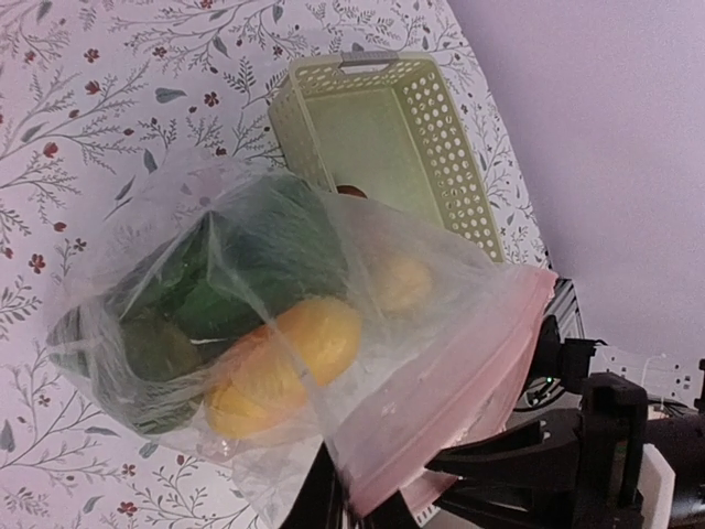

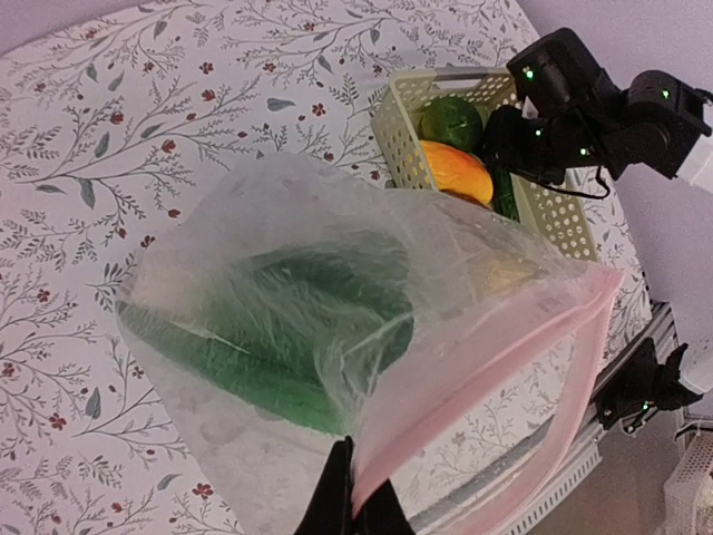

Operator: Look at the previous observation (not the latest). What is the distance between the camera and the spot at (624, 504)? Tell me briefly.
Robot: I'd say 103 mm.
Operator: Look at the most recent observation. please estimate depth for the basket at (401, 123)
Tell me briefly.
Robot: That's 357 mm.
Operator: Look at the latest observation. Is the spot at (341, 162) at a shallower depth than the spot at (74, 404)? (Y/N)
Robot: N
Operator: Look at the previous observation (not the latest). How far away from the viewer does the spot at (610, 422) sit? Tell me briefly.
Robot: It's 115 mm away.
